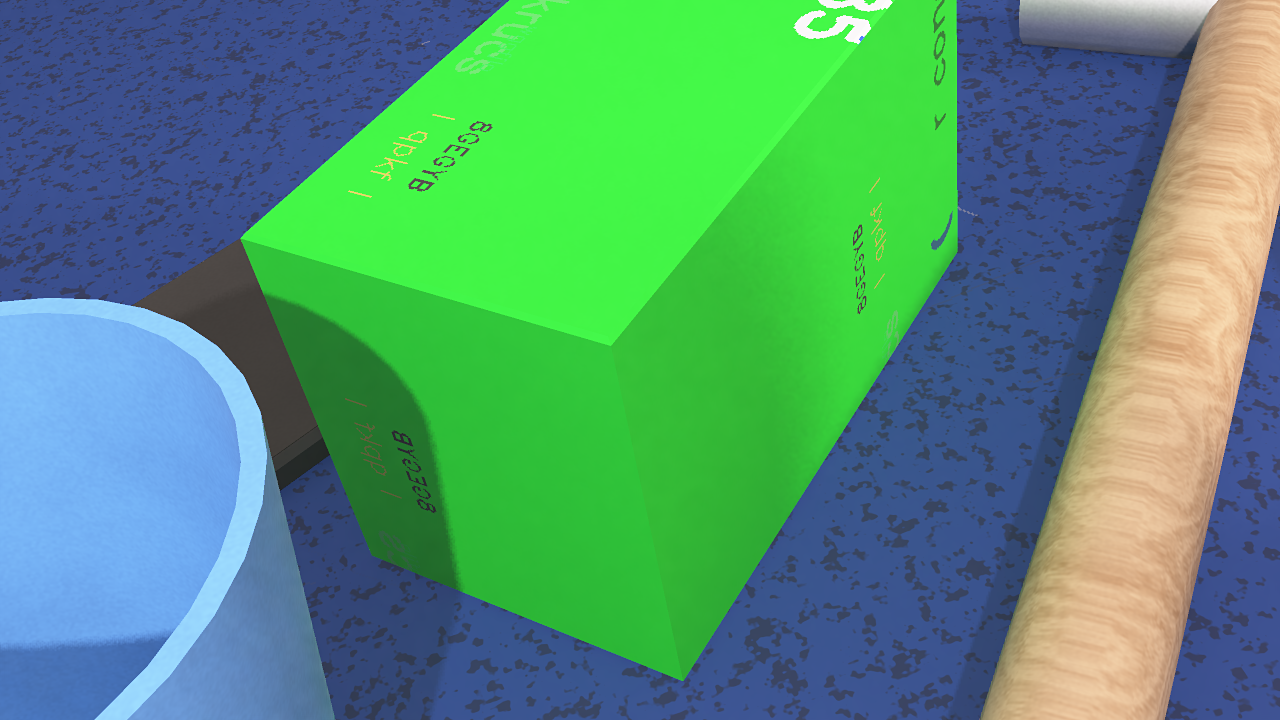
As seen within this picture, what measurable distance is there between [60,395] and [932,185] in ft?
0.56

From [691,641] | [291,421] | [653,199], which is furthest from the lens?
[291,421]

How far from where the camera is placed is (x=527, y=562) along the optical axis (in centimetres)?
24.8

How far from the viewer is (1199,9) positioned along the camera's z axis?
13.49 inches

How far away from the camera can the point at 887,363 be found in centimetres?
29.7

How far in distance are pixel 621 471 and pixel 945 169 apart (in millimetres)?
119

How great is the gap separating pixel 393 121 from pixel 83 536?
0.08m

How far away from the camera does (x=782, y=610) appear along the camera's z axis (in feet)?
0.84

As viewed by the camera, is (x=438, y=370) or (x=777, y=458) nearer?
(x=438, y=370)

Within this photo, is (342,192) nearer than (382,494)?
Yes

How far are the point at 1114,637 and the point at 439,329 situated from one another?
0.11 meters

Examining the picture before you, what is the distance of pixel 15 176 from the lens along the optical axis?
0.40 metres

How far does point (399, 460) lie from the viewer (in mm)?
248

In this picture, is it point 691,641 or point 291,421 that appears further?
point 291,421

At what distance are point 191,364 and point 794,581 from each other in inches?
4.74

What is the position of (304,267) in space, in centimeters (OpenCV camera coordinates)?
(-5.1, -1.4, 22.3)

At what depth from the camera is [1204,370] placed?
25.1 cm

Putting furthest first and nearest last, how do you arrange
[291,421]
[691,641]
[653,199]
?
[291,421] > [691,641] > [653,199]

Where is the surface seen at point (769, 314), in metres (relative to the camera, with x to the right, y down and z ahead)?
(0.021, -0.007, 0.239)

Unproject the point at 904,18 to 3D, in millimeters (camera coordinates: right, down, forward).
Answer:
(46, -60, 258)

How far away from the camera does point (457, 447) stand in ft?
0.77

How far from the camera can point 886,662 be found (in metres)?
0.24

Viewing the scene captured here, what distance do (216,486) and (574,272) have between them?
2.23 inches
